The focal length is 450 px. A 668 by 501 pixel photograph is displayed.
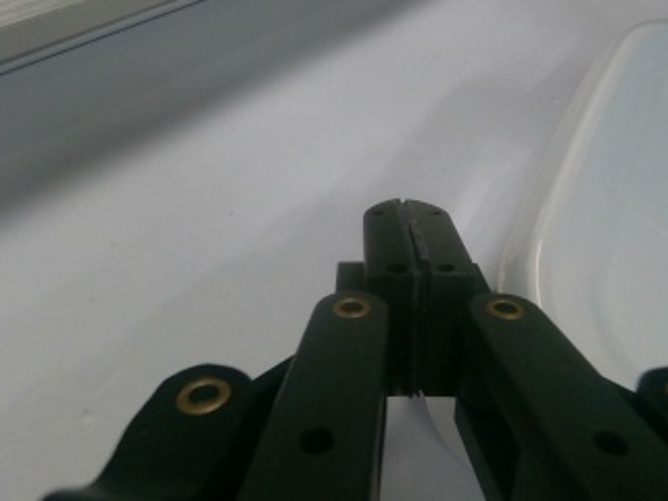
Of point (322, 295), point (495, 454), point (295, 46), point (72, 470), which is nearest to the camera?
point (495, 454)

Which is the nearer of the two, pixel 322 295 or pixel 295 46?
pixel 322 295

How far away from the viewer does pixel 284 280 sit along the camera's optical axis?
0.132 m

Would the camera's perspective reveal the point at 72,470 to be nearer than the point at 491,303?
No

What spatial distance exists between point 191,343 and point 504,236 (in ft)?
0.345

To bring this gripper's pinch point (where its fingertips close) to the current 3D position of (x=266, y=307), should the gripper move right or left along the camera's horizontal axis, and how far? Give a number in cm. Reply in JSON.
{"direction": "left", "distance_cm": 3.8}

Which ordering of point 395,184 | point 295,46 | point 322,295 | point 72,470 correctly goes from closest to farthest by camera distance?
point 72,470 → point 322,295 → point 395,184 → point 295,46

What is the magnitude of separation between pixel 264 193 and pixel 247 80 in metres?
0.047

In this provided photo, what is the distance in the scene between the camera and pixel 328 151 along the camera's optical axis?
0.155 m

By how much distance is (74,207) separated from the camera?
0.130m

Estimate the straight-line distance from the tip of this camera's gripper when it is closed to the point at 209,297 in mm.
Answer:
56

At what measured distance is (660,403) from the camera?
5.4 cm

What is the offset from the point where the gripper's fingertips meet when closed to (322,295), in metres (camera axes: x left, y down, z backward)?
(0.022, 0.011, -0.021)

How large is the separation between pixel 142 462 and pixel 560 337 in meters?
0.058

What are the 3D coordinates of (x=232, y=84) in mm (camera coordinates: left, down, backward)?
(35, -58, -161)

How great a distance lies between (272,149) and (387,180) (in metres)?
0.040

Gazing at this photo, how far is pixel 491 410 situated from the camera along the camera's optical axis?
6.9cm

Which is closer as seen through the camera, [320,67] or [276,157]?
[276,157]

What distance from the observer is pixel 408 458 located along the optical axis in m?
0.115

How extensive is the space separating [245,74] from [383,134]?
5.3 centimetres

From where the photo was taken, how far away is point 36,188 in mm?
131

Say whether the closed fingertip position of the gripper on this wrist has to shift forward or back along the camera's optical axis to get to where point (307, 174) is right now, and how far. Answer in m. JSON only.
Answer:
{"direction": "forward", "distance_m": 0.039}

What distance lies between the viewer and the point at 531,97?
189 millimetres

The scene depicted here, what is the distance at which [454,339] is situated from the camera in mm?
82

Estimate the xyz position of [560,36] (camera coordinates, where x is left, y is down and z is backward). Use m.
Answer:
(-0.111, -0.105, -0.213)

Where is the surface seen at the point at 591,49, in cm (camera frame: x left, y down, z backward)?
(-12.8, -10.1, -21.4)
